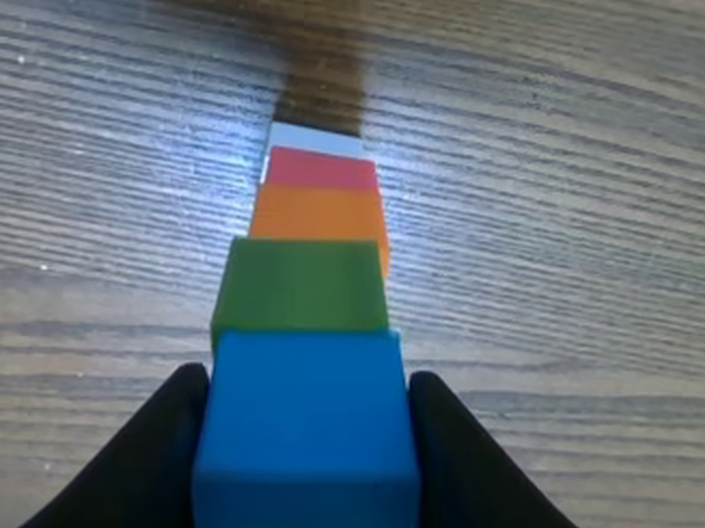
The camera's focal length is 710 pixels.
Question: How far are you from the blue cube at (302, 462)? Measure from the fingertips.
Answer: 1.9 cm.

